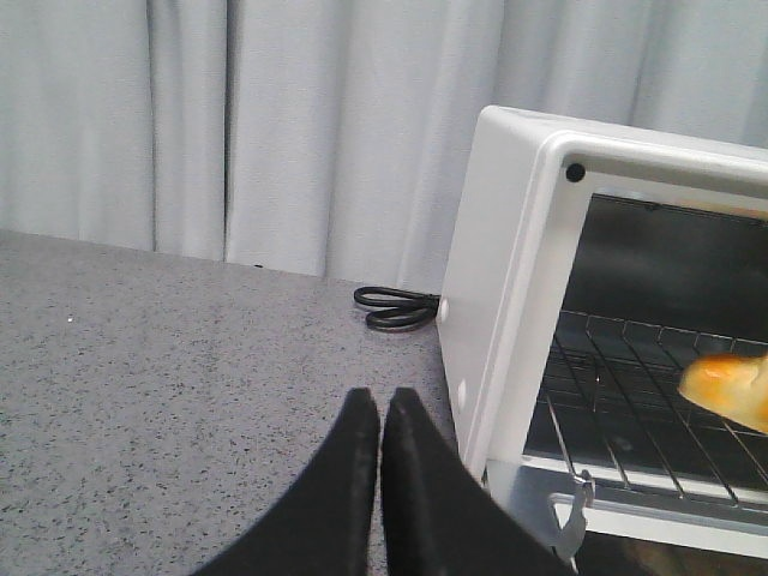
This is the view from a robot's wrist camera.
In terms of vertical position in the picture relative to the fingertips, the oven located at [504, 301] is further up.
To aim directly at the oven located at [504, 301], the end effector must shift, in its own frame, down.
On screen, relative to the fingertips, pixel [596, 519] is lower.
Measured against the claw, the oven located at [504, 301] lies right.
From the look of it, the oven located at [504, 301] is 27.9 cm from the camera.
